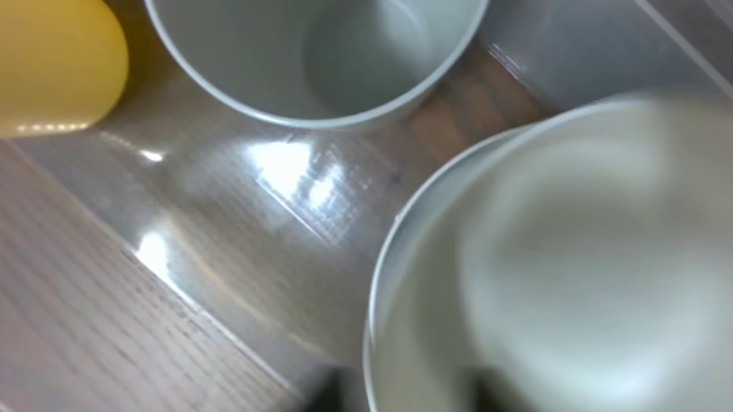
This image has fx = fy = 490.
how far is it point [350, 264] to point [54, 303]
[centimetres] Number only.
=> 13.0
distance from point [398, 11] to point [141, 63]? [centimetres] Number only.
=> 10.6
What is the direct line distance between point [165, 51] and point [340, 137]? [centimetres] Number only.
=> 7.8
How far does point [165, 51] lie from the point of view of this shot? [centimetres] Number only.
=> 20.3
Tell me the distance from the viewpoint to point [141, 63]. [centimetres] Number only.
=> 20.4
